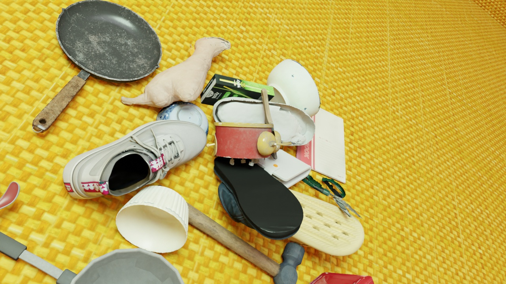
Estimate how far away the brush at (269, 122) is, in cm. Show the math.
Edges: (263, 88), (274, 159)
Actual size across the line of sight ≈ 15.4 cm
Apparent size = √((274 − 263)² + (159 − 88)²) = 72 px
Focal length ≈ 360 px
Distance = focal length × actual size ÷ apparent size = 360 × 15.4 ÷ 72 = 77.0 cm
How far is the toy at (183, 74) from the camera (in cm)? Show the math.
Edges: (130, 104), (219, 37)
Actual size across the line of sight ≈ 24.1 cm
Apparent size = √((219 − 130)² + (104 − 37)²) = 111 px
Distance = focal length × actual size ÷ apparent size = 360 × 24.1 ÷ 111 = 78.2 cm
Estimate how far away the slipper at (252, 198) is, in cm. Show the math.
Edges: (213, 162), (299, 228)
Actual size across the line of sight ≈ 20.0 cm
Apparent size = √((299 − 213)² + (228 − 162)²) = 108 px
Distance = focal length × actual size ÷ apparent size = 360 × 20.0 ÷ 108 = 66.7 cm
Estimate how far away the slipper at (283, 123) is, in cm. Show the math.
Edges: (215, 103), (314, 135)
Actual size across the line of sight ≈ 23.4 cm
Apparent size = √((314 − 215)² + (135 − 103)²) = 104 px
Distance = focal length × actual size ÷ apparent size = 360 × 23.4 ÷ 104 = 81.0 cm
